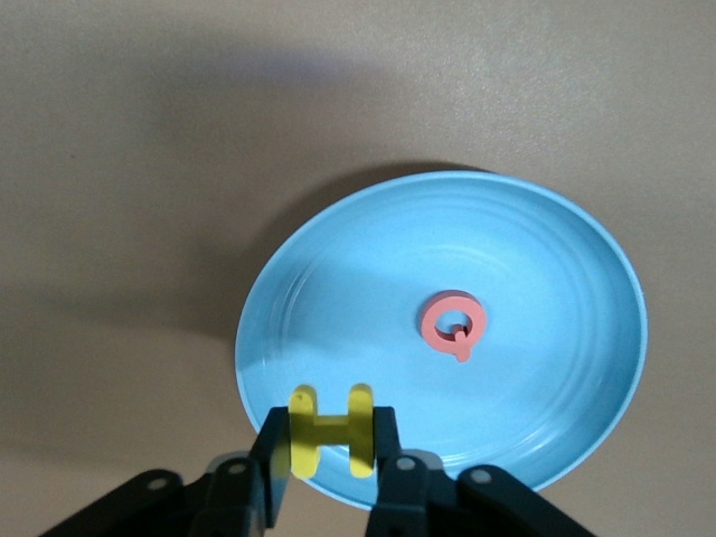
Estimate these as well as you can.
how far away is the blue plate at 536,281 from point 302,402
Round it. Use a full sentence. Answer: Point 302,402 and the blue plate at 536,281 are 0.13 meters apart.
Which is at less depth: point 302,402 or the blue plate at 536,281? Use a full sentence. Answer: Between point 302,402 and the blue plate at 536,281, the lens is nearest to point 302,402.
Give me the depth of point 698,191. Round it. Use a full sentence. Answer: Point 698,191 lies at roughly 0.20 meters from the camera.
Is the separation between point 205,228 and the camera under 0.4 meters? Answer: yes
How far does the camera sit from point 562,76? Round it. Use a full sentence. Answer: Point 562,76 is at a depth of 0.18 meters.
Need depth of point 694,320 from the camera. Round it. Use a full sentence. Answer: The photo places point 694,320 at a depth of 0.23 meters.
